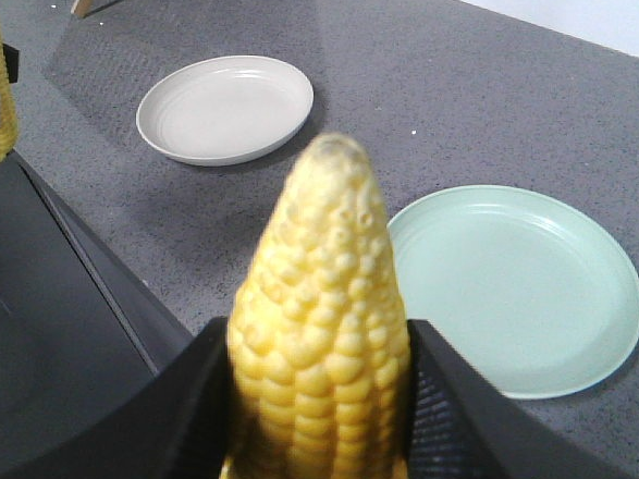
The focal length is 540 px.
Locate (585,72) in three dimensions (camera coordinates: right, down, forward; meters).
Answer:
(0.303, -0.191, 0.613)

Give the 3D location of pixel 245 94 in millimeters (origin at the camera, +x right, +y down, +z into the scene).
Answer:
(-89, -176, 646)

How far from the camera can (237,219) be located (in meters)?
0.516

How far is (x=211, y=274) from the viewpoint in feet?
1.556

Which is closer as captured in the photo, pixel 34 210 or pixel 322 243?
pixel 322 243

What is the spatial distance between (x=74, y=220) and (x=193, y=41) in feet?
1.142

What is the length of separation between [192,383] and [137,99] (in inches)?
25.64

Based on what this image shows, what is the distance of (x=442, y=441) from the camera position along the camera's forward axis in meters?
0.087

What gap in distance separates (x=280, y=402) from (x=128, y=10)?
89.5 centimetres

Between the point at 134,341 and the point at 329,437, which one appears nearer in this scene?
the point at 329,437

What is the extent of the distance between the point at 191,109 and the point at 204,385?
59.0 cm

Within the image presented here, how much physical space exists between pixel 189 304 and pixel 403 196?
219mm

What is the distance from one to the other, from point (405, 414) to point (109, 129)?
61.4 cm

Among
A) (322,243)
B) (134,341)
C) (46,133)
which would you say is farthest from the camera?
(46,133)

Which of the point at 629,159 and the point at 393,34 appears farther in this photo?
the point at 393,34

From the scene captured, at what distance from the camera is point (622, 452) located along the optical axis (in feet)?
1.121

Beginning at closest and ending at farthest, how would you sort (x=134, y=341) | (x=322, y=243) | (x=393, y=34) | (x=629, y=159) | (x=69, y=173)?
1. (x=322, y=243)
2. (x=134, y=341)
3. (x=629, y=159)
4. (x=69, y=173)
5. (x=393, y=34)

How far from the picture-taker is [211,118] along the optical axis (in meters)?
0.620

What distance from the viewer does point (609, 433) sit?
0.350 m

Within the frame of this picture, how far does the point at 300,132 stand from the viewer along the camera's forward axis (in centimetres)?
59.5

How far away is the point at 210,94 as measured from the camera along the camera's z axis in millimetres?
652

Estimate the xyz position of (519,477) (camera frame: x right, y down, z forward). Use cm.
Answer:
(2.3, 2.8, 6.4)

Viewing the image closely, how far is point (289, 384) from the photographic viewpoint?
93mm
